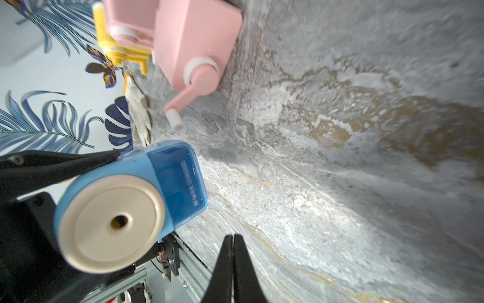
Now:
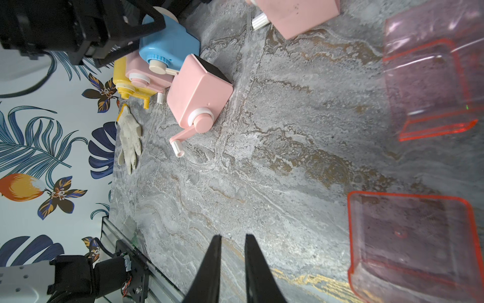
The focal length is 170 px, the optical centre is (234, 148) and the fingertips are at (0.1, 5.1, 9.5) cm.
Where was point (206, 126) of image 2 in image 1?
[210, 83]
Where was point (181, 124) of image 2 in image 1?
[174, 85]
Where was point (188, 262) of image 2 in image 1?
[211, 243]
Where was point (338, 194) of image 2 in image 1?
[459, 180]
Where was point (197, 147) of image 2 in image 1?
[205, 114]
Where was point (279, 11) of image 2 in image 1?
out of view
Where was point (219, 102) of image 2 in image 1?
[224, 44]
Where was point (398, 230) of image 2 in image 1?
out of view
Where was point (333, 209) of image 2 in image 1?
[443, 205]
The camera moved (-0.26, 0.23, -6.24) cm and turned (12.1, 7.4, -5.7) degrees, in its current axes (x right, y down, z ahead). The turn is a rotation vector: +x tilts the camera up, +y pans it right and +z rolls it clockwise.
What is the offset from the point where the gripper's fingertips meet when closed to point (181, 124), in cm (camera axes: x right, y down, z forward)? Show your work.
In image 1: (174, 85)
Lens distortion: small
Corrected for the turn = (174, 85) rotated by (-12.1, -7.4, 5.7) degrees = (157, 115)
Parallax in x = 157 - 181 = -24 px
Pixels from centre = 157 - 234 = -77 px
Depth = (focal length * move right - pixels from centre * move ahead) / parallax = (170 * (-0.26) - (-77) * (-6.24)) / (-24) = (-44.2 - 480.48) / (-24) = -524.68 / (-24) = 21.9 cm
Right of the camera ~ -6.9 cm
Down from the camera ~ -2.8 cm
Offset = (right, down, depth) - fingertips = (-6.9, -2.8, 21.9) - (0.1, 5.1, 9.5) = (-7.0, -7.9, 12.4) cm
Between the fingers? no
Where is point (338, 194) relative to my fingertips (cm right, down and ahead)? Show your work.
In image 1: (459, 180)
Lens distortion: small
Corrected for the turn = (459, 180) rotated by (-12.1, -7.4, 5.7) degrees = (415, 232)
Parallax in x = 415 - 338 = 77 px
Pixels from centre = 415 - 234 = 181 px
Depth = (focal length * move right - pixels from centre * move ahead) / parallax = (170 * (-0.26) - 181 * (-6.24)) / 77 = (-44.2 - (-1129.44)) / 77 = 1085.24 / 77 = 14.1 cm
Right of the camera ~ 8.6 cm
Down from the camera ~ 3.6 cm
Offset = (right, down, depth) - fingertips = (8.6, 3.6, 14.1) - (0.1, 5.1, 9.5) = (8.5, -1.5, 4.6) cm
Between the fingers? no
